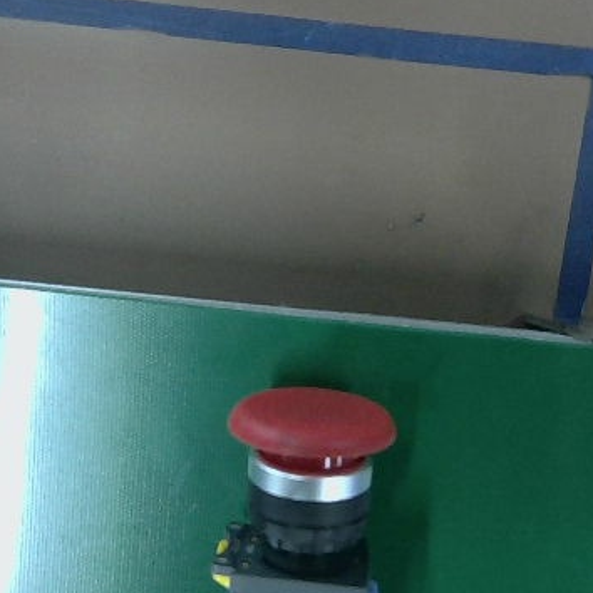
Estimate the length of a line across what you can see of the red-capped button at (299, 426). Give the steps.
Real size ≈ 4.0 cm
Edges: (229, 422), (395, 433)
Size in the image = √((395 − 229)² + (433 − 422)²) = 166 px
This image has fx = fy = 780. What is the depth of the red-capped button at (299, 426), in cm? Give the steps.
Distance from the camera = focal length × real size / size in the image = 780 × 4.0 / 166 = 18.8 cm
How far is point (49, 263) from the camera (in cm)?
27.5
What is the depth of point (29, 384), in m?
0.208
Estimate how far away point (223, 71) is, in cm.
26.6
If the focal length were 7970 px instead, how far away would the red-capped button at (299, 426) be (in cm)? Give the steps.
Distance from the camera = focal length × real size / size in the image = 7970 × 4.0 / 166 = 192.0 cm
